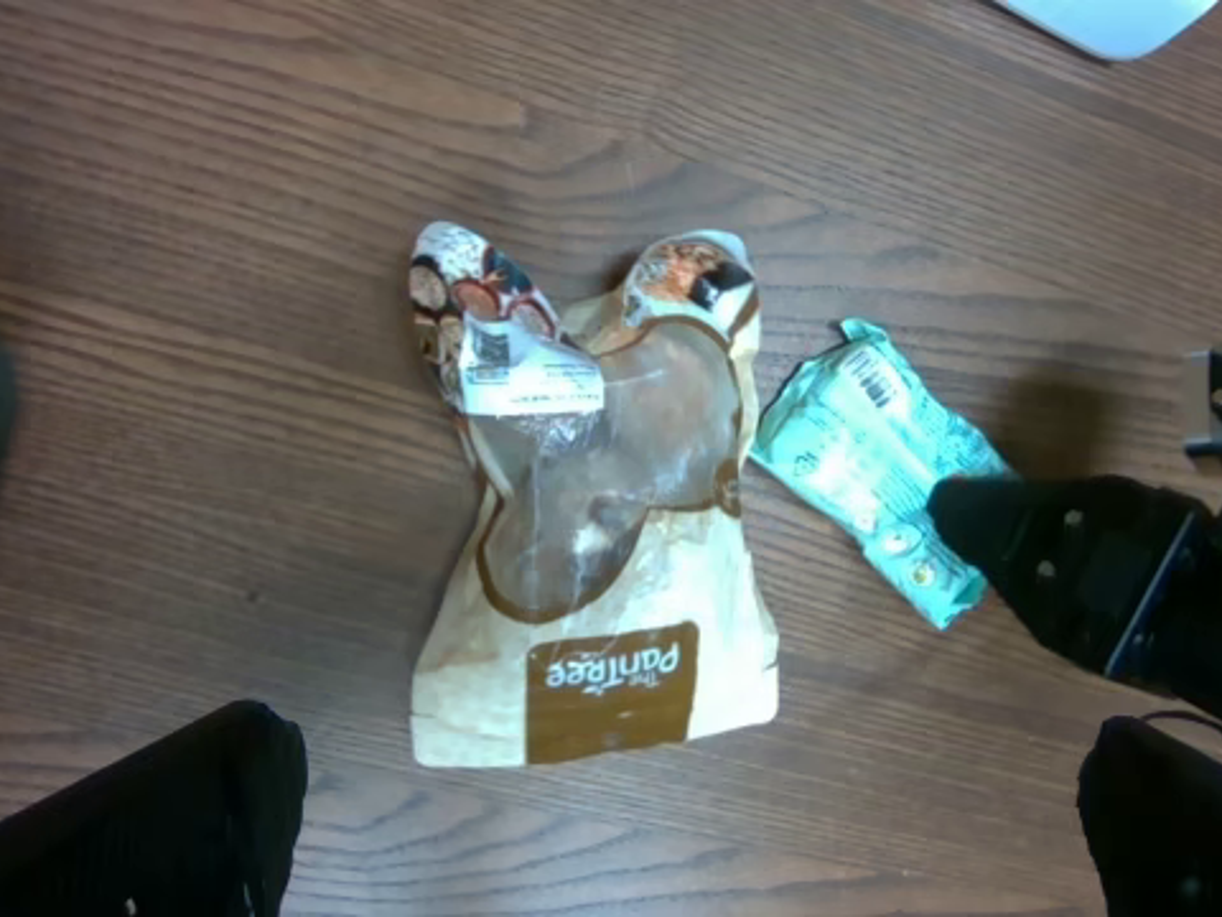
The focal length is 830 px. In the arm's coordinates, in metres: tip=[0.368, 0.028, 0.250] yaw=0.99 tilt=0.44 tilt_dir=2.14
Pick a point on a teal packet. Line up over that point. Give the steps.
Teal packet: pixel (861, 441)
Spot straight below the gripper: (571, 519)
Gap right in the picture ≈ 0.120 m
Gap up in the picture ≈ 0.030 m
Picture right, in the arm's axes = (cos(yaw), sin(yaw)) = (cos(0.99), sin(0.99)) = (0.549, 0.836)
Picture up, in the arm's axes = (-sin(yaw), cos(yaw)) = (-0.836, 0.549)
Move = gap right · picture right + gap up · picture up = 0.120 · (0.549, 0.836) + 0.030 · (-0.836, 0.549) = (0.041, 0.117) m
Target = tip + move = (0.368, 0.028) + (0.041, 0.117) = (0.409, 0.145) m
Distance to move = √(0.041² + 0.117²) = 0.124 m
Lined up before the move (within 0.02 m)? 0.124 ≥ 0.02, so no
